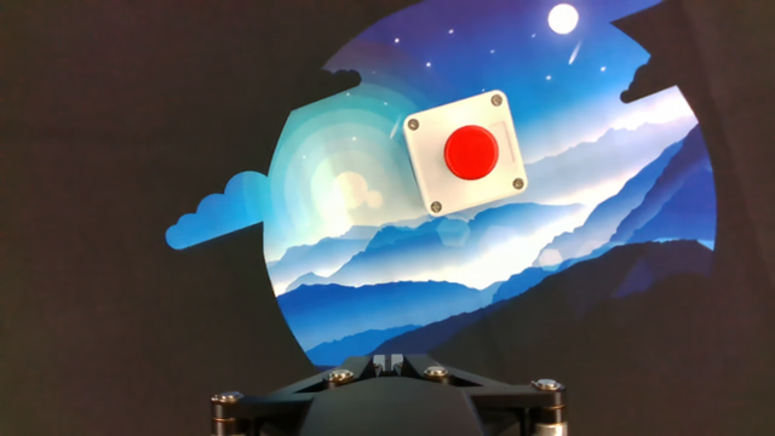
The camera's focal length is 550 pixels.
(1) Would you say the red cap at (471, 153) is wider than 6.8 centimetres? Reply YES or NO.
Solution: NO
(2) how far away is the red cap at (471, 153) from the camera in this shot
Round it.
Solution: 34 centimetres or so.
